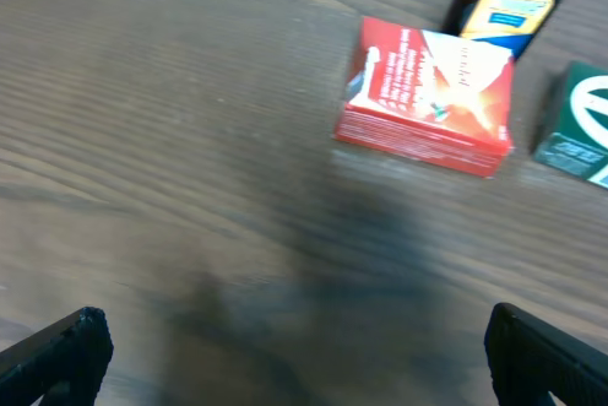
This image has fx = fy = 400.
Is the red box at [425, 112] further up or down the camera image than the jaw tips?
up
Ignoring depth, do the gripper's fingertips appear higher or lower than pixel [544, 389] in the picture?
higher
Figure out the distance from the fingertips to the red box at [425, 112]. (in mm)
142 mm
